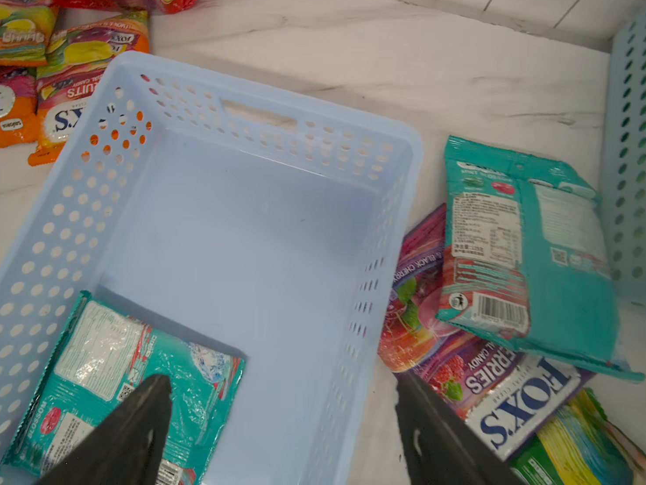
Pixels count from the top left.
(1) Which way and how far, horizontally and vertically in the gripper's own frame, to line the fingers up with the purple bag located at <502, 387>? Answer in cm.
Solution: The gripper should go 15.9cm right and 10.8cm down.
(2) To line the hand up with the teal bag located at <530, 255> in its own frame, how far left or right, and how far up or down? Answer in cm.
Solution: Move the gripper 18.9cm right and 3.4cm down.
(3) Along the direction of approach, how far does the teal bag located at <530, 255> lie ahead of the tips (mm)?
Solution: About 130mm.
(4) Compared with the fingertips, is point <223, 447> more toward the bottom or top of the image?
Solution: Point <223, 447> is nearer the bottom of the image than the fingertips.
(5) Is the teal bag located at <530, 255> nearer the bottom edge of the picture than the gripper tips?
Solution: No.
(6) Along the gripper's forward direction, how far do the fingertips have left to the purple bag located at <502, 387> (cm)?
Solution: Around 8.0cm to go.
